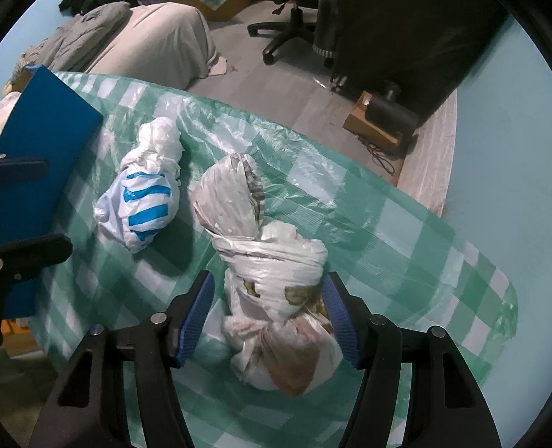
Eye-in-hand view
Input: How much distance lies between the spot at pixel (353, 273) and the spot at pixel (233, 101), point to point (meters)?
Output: 1.06 meters
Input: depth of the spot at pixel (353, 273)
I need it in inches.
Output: 5 inches
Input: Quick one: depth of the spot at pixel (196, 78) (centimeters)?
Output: 98 centimeters
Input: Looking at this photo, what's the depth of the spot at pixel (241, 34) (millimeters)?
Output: 1033 millimeters
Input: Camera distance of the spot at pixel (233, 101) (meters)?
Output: 0.94 meters
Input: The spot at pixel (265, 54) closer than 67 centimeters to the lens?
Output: no
